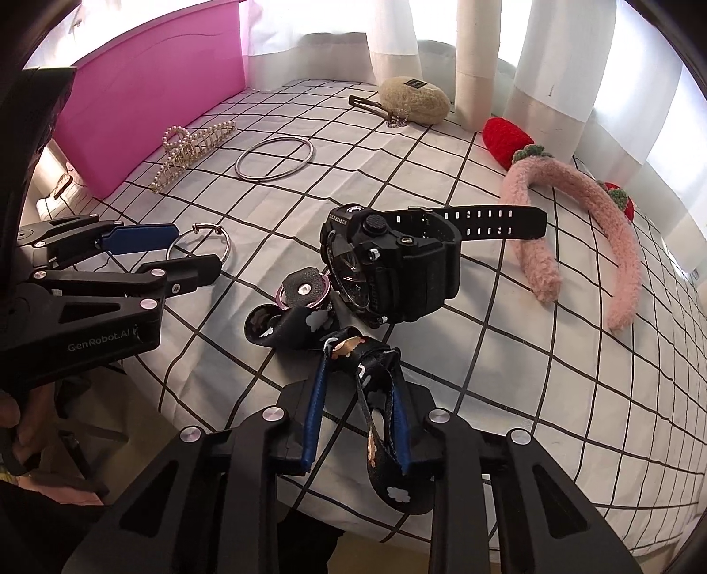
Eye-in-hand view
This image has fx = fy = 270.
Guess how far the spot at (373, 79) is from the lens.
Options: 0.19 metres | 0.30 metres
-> 0.30 metres
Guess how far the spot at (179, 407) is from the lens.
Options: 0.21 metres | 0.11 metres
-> 0.11 metres
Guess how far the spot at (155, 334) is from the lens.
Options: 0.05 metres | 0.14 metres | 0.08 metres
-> 0.08 metres
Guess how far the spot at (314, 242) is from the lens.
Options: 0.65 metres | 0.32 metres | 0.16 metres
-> 0.16 metres
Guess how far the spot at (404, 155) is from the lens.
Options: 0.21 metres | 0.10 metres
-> 0.21 metres
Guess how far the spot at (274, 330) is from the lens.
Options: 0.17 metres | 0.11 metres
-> 0.11 metres
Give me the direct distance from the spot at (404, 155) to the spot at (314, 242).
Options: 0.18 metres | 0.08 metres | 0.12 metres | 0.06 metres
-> 0.12 metres
